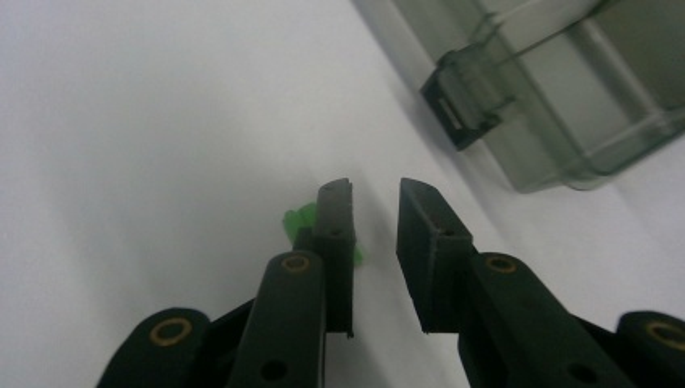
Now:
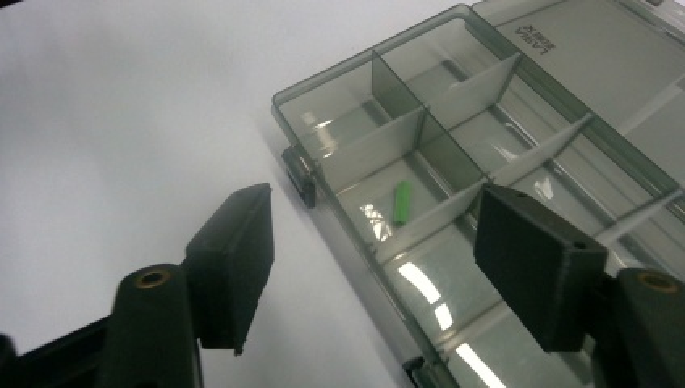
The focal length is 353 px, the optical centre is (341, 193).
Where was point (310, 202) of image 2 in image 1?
moved
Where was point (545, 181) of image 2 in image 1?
out of view
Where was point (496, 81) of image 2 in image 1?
out of view
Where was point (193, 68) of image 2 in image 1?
out of view
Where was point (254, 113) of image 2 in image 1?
out of view
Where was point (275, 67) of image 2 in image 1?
out of view
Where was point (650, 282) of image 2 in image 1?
on the gripper
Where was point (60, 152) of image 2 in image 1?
out of view
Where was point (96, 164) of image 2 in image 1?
out of view
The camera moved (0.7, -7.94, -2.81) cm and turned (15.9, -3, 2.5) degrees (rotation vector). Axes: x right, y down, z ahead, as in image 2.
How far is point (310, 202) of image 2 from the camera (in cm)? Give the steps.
Same point in image 1: it moved, so can't triangulate
Estimated depth ≈ 19.0 cm
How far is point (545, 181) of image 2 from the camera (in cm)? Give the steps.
Same point in image 1: out of view, so can't triangulate
Estimated depth ≈ 19.7 cm
